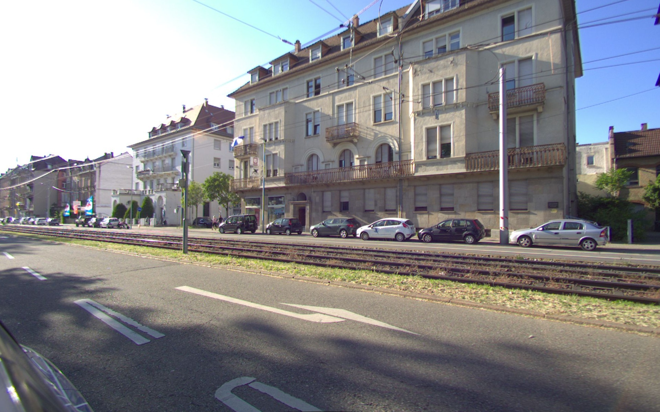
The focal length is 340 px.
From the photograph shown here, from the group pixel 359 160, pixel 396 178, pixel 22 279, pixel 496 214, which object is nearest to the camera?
pixel 22 279

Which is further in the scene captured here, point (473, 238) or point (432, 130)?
point (432, 130)

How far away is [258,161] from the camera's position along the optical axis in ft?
117

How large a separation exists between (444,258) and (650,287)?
222 inches

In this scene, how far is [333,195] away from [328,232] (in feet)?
19.9

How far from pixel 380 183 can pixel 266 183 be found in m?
13.0

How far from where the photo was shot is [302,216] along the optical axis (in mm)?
34670

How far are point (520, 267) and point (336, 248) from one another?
7.67 metres

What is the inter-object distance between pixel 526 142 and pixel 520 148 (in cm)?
54

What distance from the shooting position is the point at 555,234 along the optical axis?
16.8 metres

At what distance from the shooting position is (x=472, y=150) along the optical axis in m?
23.3

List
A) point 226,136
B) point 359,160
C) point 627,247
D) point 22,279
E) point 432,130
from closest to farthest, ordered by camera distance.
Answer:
point 22,279, point 627,247, point 432,130, point 359,160, point 226,136

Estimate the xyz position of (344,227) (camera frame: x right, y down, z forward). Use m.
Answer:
(1.41, 1.58, 24.99)

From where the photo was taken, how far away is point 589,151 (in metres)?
45.4

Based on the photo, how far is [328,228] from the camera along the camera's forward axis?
25.8 m

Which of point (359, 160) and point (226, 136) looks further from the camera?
point (226, 136)

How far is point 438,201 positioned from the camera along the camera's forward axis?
82.3 ft

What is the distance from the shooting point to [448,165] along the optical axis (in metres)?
23.9

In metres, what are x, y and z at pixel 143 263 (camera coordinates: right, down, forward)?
(-5.25, 1.67, 9.94)

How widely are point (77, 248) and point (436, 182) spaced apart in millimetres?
21818

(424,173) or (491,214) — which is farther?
(424,173)

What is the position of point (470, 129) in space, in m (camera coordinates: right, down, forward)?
(9.89, -4.95, 23.31)

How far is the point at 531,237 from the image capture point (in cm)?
1766
